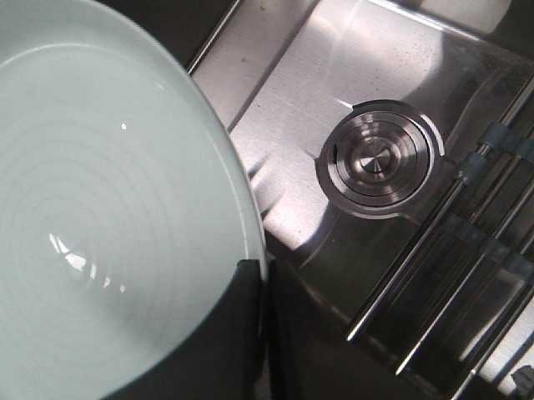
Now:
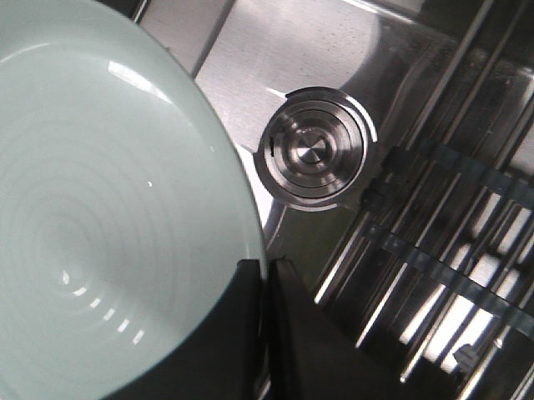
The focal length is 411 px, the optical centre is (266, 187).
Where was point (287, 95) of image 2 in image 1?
[354, 106]
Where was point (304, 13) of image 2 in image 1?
[378, 32]
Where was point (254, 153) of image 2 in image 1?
[315, 159]
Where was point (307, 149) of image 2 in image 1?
[371, 158]
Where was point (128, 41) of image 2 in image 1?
moved
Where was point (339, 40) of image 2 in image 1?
[411, 58]
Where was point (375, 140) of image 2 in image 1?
[442, 154]
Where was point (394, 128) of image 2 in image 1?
[463, 143]
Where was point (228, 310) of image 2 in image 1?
on the gripper
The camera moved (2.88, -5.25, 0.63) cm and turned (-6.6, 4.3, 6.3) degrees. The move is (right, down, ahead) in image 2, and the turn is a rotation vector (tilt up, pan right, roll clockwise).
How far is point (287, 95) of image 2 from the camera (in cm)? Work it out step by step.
In image 1: (354, 106)
Lens distortion: small
With the camera's turn undone = (354, 106) rotated by (6.6, -4.3, -6.3) degrees = (312, 49)
Parallax in y = 49 - 95 = -46 px
Pixels from centre = 49 - 187 = -138 px
Depth = (focal length * move down - pixels from centre * move ahead) / parallax = (411 * (-5.25) - (-138) * 0.63) / (-46) = (-2157.75 - (-86.94)) / (-46) = -2070.81 / (-46) = 45.0 cm
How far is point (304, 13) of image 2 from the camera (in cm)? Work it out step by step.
In image 1: (378, 32)
Lens distortion: small
With the camera's turn undone = (378, 32) rotated by (6.6, -4.3, -6.3) degrees = (330, -32)
Parallax in y = -32 - 13 = -45 px
Pixels from centre = -32 - 187 = -219 px
Depth = (focal length * move down - pixels from centre * move ahead) / parallax = (411 * (-5.25) - (-219) * 0.63) / (-45) = (-2157.75 - (-137.97)) / (-45) = -2019.78 / (-45) = 44.9 cm
